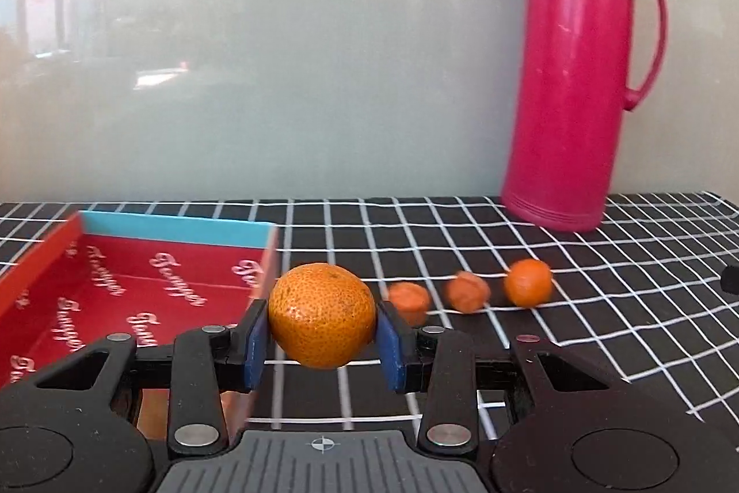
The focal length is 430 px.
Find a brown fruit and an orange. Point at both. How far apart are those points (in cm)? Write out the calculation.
Brown fruit: at (468, 291), depth: about 29.3 cm
Orange: at (529, 281), depth: about 28.9 cm
Gap across the image: about 4.8 cm
Depth gap = 29.3 - 28.9 = 0.4 cm
Total distance = sqrt(gap across the image^2 + depth gap^2) = sqrt(4.8^2 + 0.4^2) = 4.8 cm
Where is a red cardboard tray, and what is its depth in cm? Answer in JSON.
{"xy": [152, 278], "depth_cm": 32.6}
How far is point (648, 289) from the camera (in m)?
0.313
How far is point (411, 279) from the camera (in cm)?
34.4
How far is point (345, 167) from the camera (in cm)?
51.4
